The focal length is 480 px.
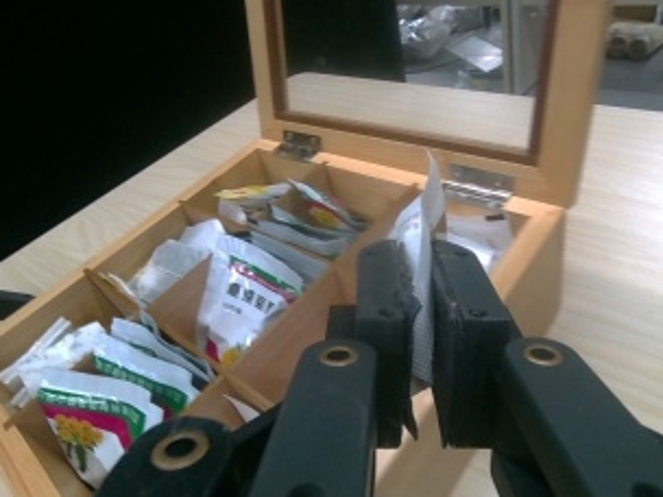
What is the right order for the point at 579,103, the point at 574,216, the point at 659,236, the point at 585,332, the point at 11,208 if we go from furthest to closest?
the point at 11,208 > the point at 574,216 > the point at 659,236 > the point at 585,332 > the point at 579,103

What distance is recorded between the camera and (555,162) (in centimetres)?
21.1

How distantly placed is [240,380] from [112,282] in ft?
0.39

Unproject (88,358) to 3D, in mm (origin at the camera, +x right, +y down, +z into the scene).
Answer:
(-112, 51, 229)

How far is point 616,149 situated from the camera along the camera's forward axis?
0.35 meters

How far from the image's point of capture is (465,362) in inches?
2.95

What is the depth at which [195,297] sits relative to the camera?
0.26 meters

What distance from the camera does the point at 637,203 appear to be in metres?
0.30

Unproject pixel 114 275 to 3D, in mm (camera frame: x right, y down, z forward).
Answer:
(-129, 16, 294)

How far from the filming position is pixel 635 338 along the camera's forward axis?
236mm

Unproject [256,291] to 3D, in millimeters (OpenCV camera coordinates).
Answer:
(-38, 22, 247)

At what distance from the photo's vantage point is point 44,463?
19.9cm

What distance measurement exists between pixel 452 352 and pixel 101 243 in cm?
44.2

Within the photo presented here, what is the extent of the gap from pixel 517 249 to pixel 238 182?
20.6cm

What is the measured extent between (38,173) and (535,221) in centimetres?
72.1

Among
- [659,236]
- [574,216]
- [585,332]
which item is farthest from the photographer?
[574,216]

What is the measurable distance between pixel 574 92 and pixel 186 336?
225 mm

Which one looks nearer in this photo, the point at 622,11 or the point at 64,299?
the point at 64,299

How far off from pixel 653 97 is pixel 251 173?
1571 mm

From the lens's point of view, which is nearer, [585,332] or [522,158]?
[522,158]

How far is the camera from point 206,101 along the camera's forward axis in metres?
0.90

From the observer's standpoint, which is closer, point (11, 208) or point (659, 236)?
point (659, 236)

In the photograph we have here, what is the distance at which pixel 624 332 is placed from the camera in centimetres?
24.0
